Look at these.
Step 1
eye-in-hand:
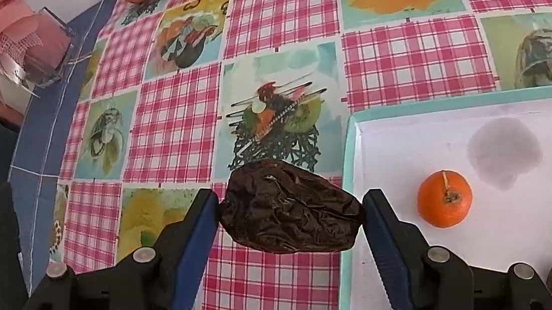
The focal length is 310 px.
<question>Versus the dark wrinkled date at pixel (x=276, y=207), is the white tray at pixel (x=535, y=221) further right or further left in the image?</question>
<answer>Right</answer>
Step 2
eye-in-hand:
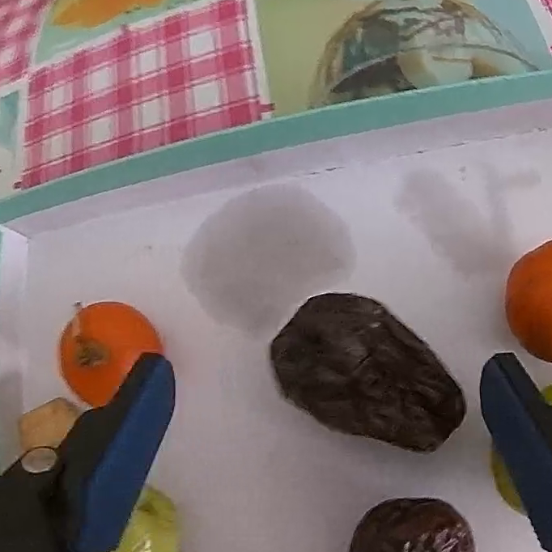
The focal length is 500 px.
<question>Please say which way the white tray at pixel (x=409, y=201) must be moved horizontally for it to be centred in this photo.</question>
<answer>Left</answer>
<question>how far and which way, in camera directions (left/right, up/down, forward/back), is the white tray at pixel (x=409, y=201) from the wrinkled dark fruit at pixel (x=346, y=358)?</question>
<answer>Right by 0.9 in / up by 1.6 in / forward by 1.7 in</answer>
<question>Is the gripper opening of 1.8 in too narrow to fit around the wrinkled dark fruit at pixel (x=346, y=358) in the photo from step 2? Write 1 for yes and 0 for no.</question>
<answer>0</answer>
